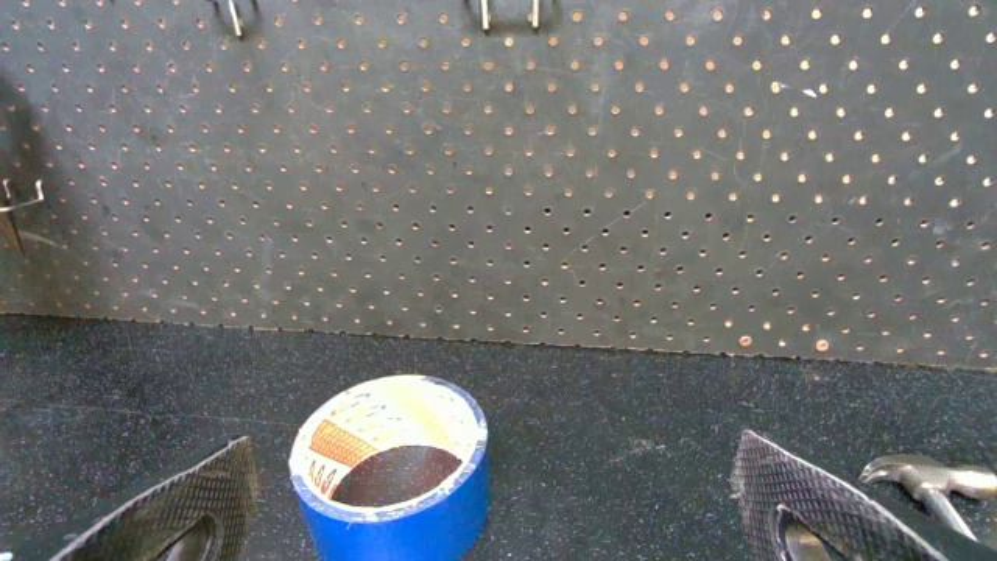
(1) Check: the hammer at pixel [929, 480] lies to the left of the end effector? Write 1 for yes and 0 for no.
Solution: 0
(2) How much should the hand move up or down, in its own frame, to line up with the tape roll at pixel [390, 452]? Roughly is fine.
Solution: 15 cm down
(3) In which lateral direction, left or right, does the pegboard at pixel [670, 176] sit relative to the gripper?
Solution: right
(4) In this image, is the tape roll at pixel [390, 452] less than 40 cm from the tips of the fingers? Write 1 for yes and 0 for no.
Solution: 1
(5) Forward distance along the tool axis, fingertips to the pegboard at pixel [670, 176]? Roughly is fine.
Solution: approximately 24 cm
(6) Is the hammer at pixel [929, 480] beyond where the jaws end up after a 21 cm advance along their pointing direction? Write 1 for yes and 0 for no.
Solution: 0
